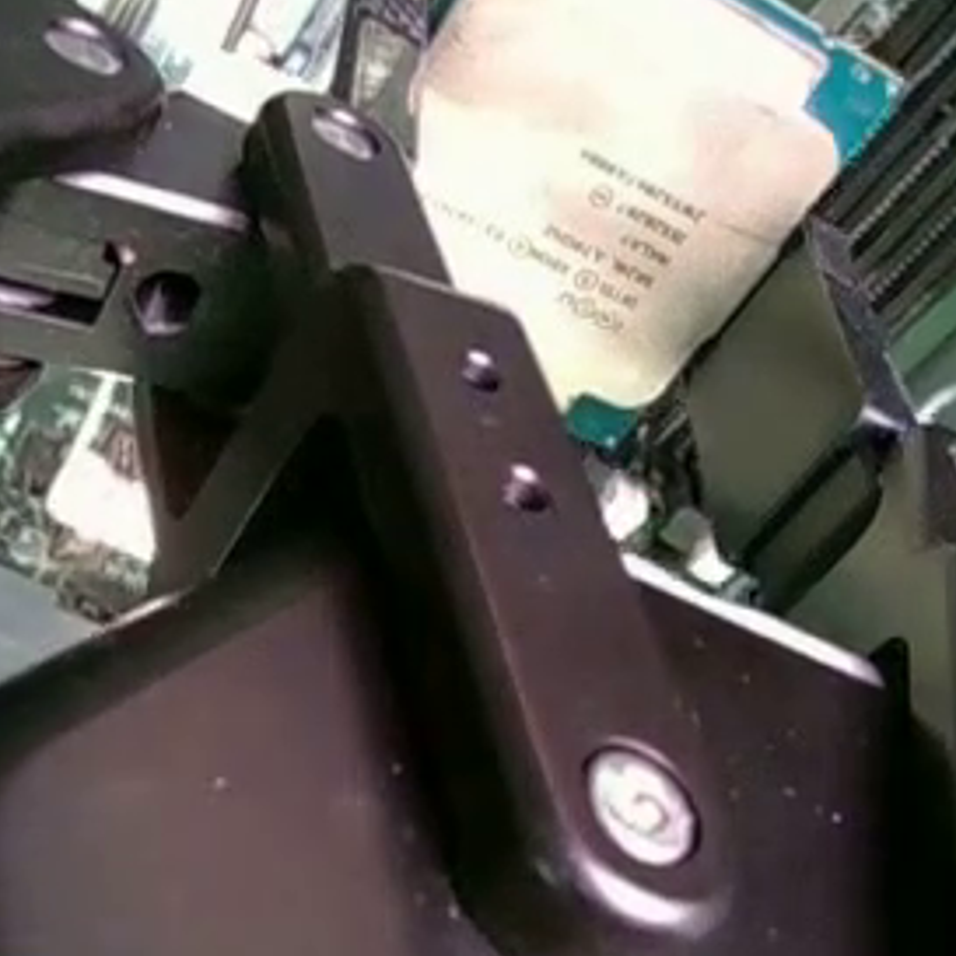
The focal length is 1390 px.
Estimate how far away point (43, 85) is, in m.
0.107
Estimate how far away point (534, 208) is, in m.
0.147
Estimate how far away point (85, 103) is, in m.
0.108
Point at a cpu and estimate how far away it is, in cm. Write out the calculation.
Pixel: (670, 85)
Edge pixels: (421, 53), (762, 267)
Size in the image = sqrt((762 - 421)**2 + (267 - 53)**2) = 403 px
Physical size ~ 4.3 cm
Depth = focal length * physical size / size in the image = 1390 * 4.3 / 403 = 14.8 cm
